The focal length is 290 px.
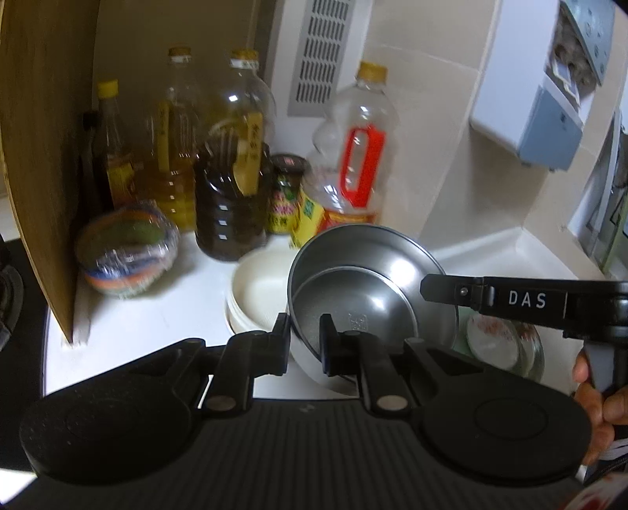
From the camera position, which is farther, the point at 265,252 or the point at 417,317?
the point at 265,252

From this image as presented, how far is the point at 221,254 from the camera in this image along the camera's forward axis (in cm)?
41.0

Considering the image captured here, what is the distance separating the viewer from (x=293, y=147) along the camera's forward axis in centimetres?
47.5

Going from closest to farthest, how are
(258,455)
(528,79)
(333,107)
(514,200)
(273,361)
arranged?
(258,455), (273,361), (528,79), (333,107), (514,200)

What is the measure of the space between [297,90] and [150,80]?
0.796 feet

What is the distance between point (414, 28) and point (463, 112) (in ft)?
0.495

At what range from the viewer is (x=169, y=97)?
1.052 feet

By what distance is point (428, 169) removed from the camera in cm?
34.3

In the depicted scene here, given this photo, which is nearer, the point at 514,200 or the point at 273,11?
the point at 273,11

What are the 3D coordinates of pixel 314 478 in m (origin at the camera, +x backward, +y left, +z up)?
(-0.039, -0.001, -0.040)

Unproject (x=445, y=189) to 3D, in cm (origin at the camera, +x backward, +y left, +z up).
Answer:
(-34.1, -17.8, 7.6)

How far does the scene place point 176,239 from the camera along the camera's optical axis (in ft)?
1.096

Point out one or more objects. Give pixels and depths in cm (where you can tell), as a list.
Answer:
- white bowl (255,290): 32.0 cm
- jar (285,196): 43.8 cm
- smaller steel bowl (353,310): 20.8 cm
- film-wrapped patterned bowl (126,251)
- blue-and-white box (530,98): 19.7 cm
- leaning wooden board (43,157)

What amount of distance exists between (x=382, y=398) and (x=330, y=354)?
0.142 feet

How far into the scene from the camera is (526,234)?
1.963ft

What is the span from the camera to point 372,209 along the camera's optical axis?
0.362m

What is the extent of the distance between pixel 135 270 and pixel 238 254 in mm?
158

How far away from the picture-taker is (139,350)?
0.283 meters
